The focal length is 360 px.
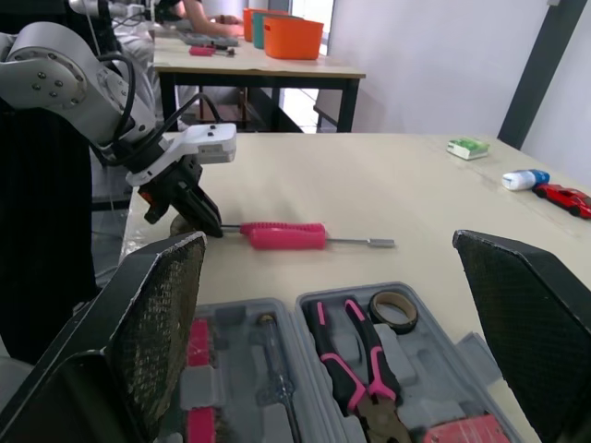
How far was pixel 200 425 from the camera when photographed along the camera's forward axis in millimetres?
226

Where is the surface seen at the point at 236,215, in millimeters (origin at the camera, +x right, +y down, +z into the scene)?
(-75, -9, 454)

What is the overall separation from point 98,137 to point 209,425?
259 mm

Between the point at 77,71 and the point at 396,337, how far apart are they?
33.6cm

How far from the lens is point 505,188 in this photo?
0.598 m

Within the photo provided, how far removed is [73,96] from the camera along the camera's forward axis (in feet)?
0.948

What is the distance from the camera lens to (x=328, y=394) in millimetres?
248

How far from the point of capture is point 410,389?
0.861 ft

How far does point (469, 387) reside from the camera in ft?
0.862

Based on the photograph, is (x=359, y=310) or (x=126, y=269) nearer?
(x=126, y=269)

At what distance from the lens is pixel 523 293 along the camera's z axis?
72mm

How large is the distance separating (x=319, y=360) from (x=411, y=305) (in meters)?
0.106

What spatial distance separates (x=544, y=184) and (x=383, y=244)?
0.352 meters

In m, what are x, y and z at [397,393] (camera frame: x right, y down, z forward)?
(0.072, 0.122, 0.255)

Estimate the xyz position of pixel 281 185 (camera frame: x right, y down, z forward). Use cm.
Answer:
(-2.3, -5.4, 53.6)

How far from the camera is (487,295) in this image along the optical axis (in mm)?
87

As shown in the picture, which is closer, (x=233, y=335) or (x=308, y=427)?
(x=308, y=427)

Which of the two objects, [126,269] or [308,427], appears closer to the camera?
[126,269]

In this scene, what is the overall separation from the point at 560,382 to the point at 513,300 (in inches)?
0.68

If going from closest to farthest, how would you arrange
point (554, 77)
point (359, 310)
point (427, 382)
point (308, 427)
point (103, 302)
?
point (103, 302) < point (308, 427) < point (427, 382) < point (359, 310) < point (554, 77)

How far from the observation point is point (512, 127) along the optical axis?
2.751 ft

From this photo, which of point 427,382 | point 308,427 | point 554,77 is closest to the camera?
point 308,427

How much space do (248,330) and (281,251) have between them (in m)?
0.120
